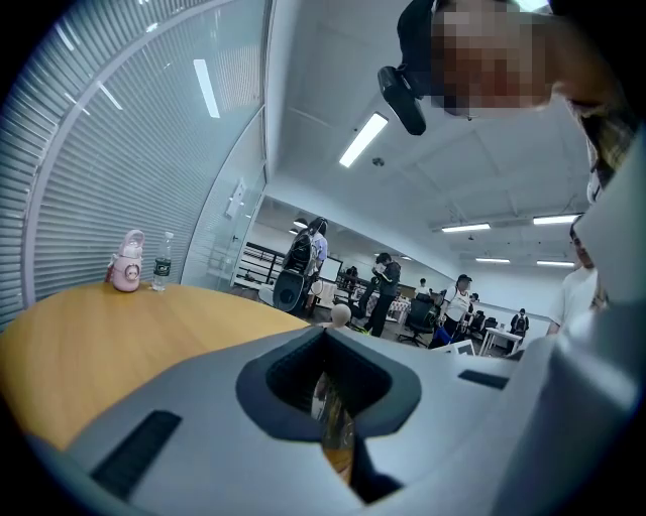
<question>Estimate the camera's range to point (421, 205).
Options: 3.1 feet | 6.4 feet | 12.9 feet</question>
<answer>12.9 feet</answer>
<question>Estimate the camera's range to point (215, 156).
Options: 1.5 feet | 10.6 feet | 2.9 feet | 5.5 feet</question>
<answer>2.9 feet</answer>
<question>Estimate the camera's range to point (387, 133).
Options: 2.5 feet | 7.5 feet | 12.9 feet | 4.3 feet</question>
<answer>7.5 feet</answer>
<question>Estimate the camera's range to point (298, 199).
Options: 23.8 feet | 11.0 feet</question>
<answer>11.0 feet</answer>
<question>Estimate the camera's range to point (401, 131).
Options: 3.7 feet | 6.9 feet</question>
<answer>6.9 feet</answer>
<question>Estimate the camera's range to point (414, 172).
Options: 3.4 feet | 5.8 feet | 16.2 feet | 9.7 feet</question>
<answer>9.7 feet</answer>
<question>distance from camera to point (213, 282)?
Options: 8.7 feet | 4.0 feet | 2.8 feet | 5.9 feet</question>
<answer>5.9 feet</answer>
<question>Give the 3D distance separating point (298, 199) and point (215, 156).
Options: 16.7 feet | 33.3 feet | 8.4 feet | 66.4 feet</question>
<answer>8.4 feet</answer>
